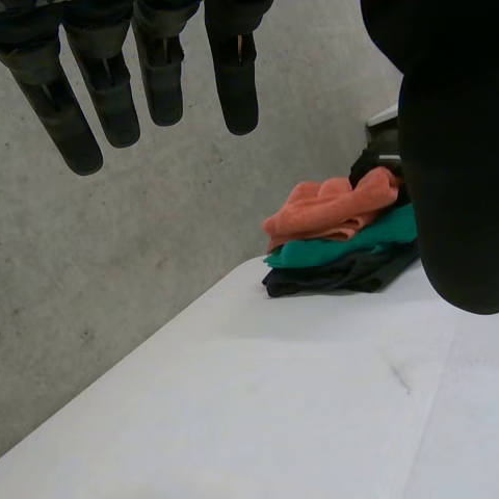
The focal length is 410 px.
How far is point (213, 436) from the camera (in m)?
0.413
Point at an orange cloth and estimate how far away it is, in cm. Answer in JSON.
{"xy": [333, 208], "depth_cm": 56.2}
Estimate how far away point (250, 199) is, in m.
1.067
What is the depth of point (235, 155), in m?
1.046
